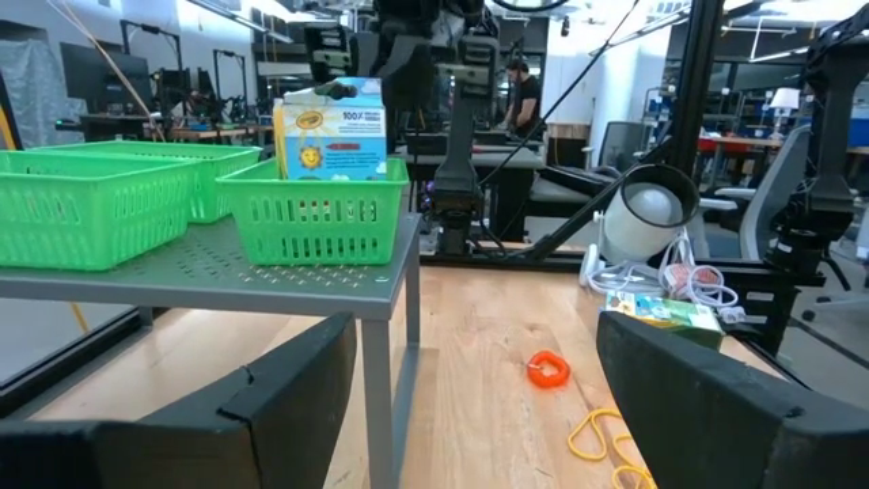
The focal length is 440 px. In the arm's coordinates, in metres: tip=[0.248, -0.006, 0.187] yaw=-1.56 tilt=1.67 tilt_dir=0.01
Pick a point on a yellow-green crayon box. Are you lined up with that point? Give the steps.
Yellow-green crayon box: pixel (333, 128)
Spot straight below the gripper: below the picture
Offset right in the picture ≈ -0.084 m
Offset up in the picture ≈ 0.211 m
Picture right, in the arm's axes = (cos(yaw), sin(yaw)) = (cos(-1.56), sin(-1.56)) = (0.011, -1.000)
Picture up, in the arm's axes = (-sin(yaw), cos(yaw)) = (1.000, 0.011)
Move = offset right * picture right + offset up * picture up = -0.084 * (0.011, -1.000) + 0.211 * (1.000, 0.011) = (0.210, 0.086) m
Target = tip + move = (0.248, -0.006) + (0.210, 0.086) = (0.458, 0.080) m
Distance to move = sqrt(0.210^2 + 0.086^2) = 0.227 m
Lined up (within 0.02 m)? 0.227 >= 0.02, so no
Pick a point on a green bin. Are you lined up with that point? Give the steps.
Green bin: pixel (308, 222)
Spot straight below the gripper: below the picture
Offset right in the picture ≈ -0.092 m
Offset up in the picture ≈ 0.173 m
Picture right, in the arm's axes = (cos(yaw), sin(yaw)) = (cos(-1.56), sin(-1.56)) = (0.011, -1.000)
Picture up, in the arm's axes = (-sin(yaw), cos(yaw)) = (1.000, 0.011)
Move = offset right * picture right + offset up * picture up = -0.092 * (0.011, -1.000) + 0.173 * (1.000, 0.011) = (0.172, 0.094) m
Target = tip + move = (0.248, -0.006) + (0.172, 0.094) = (0.420, 0.088) m
Distance to move = sqrt(0.172^2 + 0.094^2) = 0.196 m
Lined up (within 0.02 m)? 0.196 >= 0.02, so no
